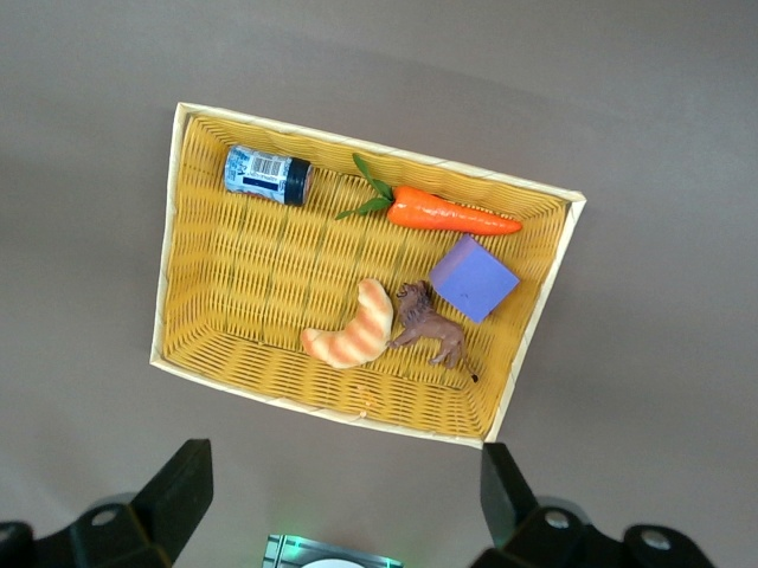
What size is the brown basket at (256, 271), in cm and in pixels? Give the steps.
Real size ≈ 37.5 cm
Opposite edges: (165, 237), (536, 325)
Size in the image = sqrt((536 - 165)^2 + (325 - 237)^2) = 381 px
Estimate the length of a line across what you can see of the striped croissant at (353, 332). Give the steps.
Real size ≈ 10.3 cm
Opposite edges: (321, 360), (390, 301)
Size in the image = sqrt((390 - 321)^2 + (360 - 301)^2) = 91 px
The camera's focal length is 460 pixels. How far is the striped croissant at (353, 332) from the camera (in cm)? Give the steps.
Depth = focal length * real size / size in the image = 460 * 10.3 / 91 = 52.1 cm
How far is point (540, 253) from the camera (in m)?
0.466
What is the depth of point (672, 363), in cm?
53.5
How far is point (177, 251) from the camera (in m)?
0.463
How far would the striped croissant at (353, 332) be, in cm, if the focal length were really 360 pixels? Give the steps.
Depth = focal length * real size / size in the image = 360 * 10.3 / 91 = 40.7 cm
